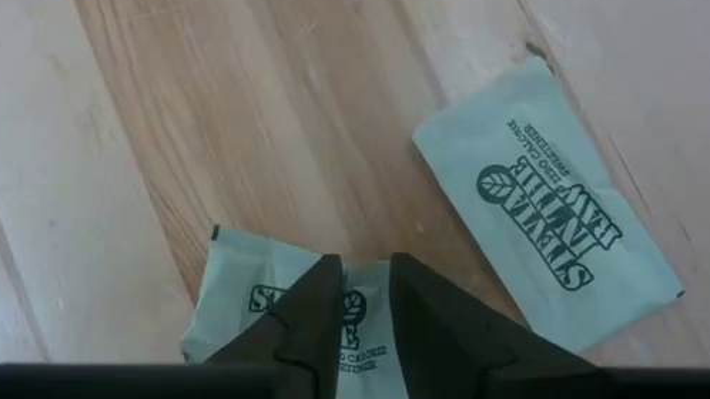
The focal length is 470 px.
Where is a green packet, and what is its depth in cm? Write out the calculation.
Pixel: (506, 146)
Opposite edges: (476, 96), (618, 328)
Size in the image = sqrt((618 - 476)^2 + (328 - 96)^2) = 272 px
True size ≈ 5.9 cm
Distance = focal length * true size / size in the image = 470 * 5.9 / 272 = 10.2 cm
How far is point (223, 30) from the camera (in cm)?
11.7
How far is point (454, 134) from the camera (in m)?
0.104
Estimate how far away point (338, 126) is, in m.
0.113
